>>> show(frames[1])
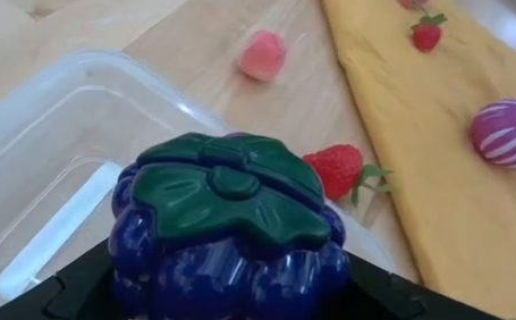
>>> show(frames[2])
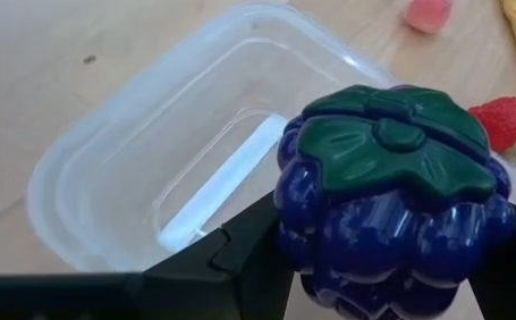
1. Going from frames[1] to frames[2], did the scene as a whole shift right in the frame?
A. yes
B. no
A.
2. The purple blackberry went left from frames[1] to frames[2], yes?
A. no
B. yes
A.
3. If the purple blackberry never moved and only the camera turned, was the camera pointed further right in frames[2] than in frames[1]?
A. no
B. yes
A.
